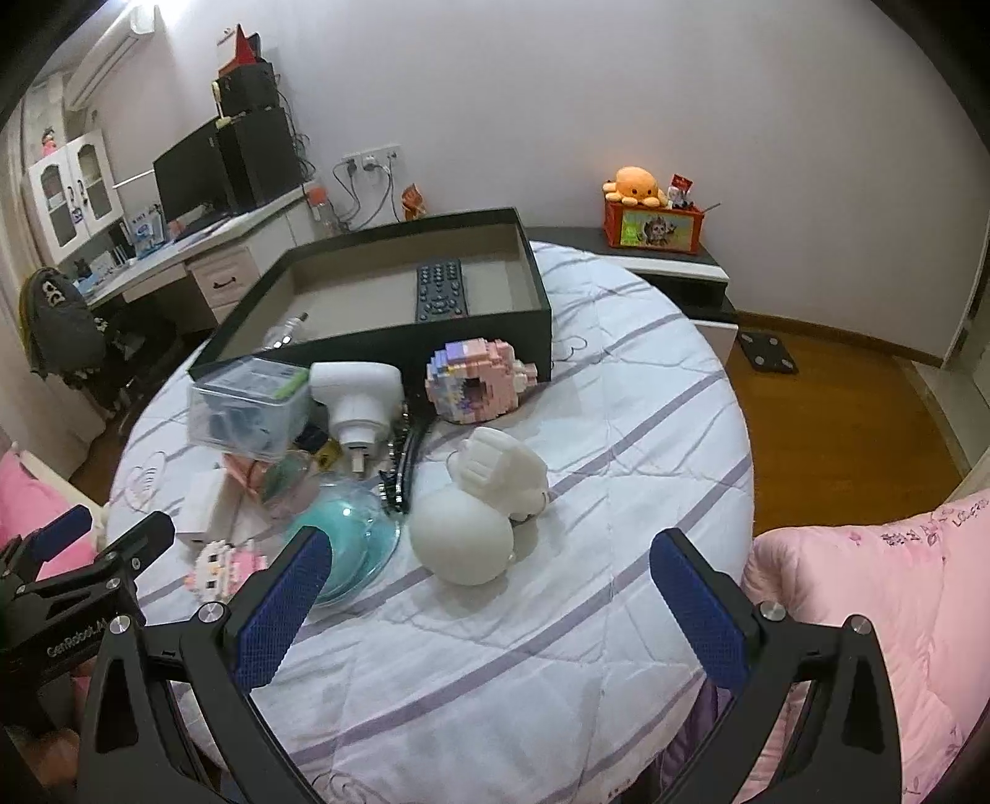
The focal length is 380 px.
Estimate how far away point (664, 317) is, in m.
0.294
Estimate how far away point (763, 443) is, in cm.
100.8
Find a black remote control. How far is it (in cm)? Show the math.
Position in the image: (441, 300)
Edges: (417, 293), (463, 287)
Size in the image = √((463 - 417)² + (293 - 287)²) = 46 px
Actual size ≈ 4.1 cm
Distance from the camera = focal length · actual size / size in the image = 380 · 4.1 / 46 = 33.9 cm
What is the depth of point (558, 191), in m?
1.201
